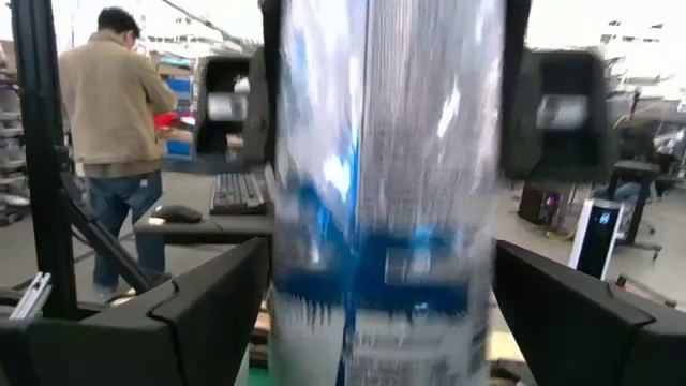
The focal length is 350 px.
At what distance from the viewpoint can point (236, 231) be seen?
91.1 cm

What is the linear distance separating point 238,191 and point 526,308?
1146mm

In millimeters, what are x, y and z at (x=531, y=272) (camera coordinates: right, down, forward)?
(45, 20, 85)

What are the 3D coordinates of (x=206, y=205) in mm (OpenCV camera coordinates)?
(-426, 35, 1040)

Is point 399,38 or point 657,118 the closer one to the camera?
point 399,38

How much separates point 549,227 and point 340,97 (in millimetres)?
5202

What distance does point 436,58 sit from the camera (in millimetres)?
79

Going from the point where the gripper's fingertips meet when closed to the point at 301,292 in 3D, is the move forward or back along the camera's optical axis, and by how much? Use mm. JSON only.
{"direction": "back", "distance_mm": 20}

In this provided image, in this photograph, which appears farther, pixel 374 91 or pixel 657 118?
pixel 657 118

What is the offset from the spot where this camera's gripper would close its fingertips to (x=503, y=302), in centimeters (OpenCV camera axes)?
(3.3, 1.2, -1.3)

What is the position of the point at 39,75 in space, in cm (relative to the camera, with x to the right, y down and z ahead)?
(-38.7, -14.8, 42.8)

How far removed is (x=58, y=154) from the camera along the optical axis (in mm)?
463

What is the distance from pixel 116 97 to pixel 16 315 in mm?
1470

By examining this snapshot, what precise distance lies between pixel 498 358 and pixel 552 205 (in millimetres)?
4793

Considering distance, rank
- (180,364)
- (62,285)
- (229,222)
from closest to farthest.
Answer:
(180,364) → (62,285) → (229,222)

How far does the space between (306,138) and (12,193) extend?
414.5 cm

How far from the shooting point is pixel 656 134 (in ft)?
12.917

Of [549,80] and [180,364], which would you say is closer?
[180,364]

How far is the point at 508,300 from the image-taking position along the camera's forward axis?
94 mm

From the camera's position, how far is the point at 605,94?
139mm

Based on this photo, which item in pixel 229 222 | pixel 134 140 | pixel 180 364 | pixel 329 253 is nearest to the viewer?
pixel 180 364

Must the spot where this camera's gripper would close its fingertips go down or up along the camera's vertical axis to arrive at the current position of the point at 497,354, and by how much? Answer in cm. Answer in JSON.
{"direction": "down", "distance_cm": 25.3}

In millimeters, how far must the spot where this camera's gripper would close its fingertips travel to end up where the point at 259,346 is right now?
505

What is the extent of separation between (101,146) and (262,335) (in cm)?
158.0

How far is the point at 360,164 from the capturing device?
7.9 centimetres

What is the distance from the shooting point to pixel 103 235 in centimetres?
49.1

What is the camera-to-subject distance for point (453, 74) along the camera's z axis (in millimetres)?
80
